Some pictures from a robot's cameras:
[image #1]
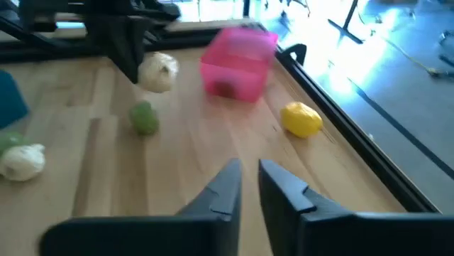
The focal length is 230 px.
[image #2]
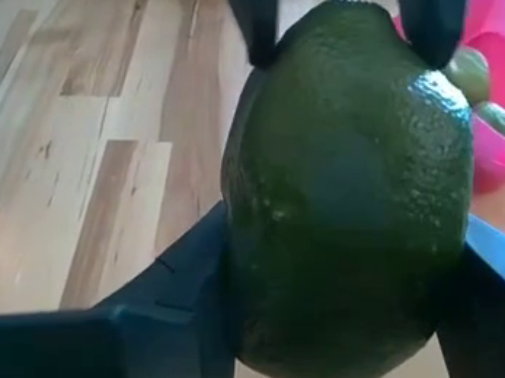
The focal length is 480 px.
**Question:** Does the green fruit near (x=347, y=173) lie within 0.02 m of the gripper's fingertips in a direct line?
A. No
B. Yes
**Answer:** A

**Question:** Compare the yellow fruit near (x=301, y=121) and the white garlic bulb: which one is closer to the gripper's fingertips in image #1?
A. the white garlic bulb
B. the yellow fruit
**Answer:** B

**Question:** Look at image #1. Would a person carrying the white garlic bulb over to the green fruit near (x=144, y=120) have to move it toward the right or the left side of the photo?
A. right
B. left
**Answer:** A

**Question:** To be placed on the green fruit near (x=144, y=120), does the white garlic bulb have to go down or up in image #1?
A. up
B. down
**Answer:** A

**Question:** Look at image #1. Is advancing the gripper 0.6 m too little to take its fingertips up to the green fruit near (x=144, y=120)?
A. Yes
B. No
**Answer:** B

